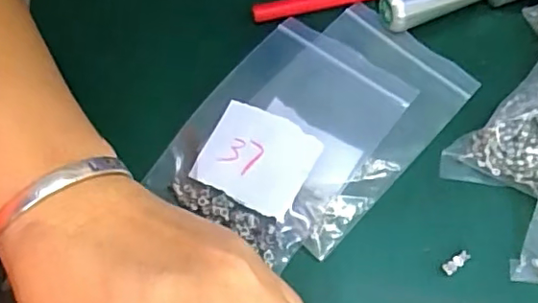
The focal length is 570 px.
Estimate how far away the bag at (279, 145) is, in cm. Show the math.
Edges: (349, 47), (214, 222)
Real span ~ 10.7 cm
Span in the image = sqrt((349 - 214)**2 + (222 - 47)**2) = 221 px
Depth = focal length * real span / span in the image = 570 * 10.7 / 221 = 27.6 cm
